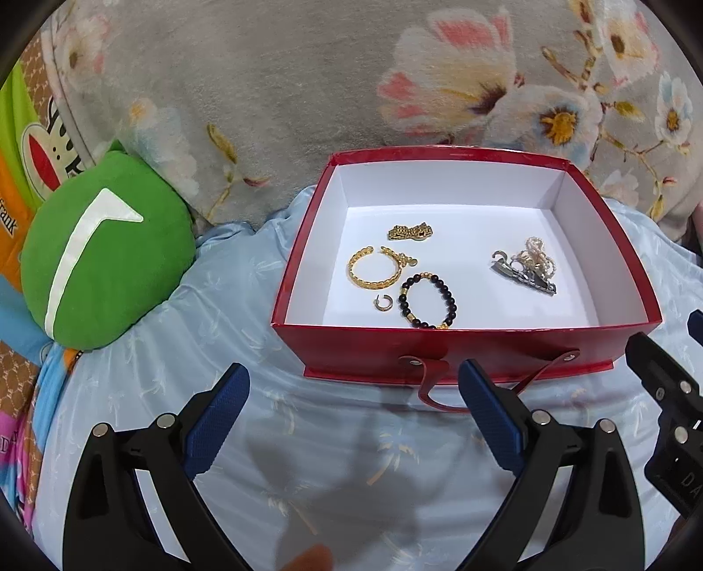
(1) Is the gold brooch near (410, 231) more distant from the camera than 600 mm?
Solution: nope
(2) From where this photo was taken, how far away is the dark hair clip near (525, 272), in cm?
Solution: About 25.9 cm.
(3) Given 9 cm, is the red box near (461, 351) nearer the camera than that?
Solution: nope
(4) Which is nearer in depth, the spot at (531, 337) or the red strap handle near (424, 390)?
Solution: The nearer one is the spot at (531, 337).
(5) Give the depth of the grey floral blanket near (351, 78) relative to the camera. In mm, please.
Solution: It's 249 mm away.
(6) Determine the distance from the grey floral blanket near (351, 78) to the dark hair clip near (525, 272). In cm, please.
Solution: They're about 30.0 cm apart.
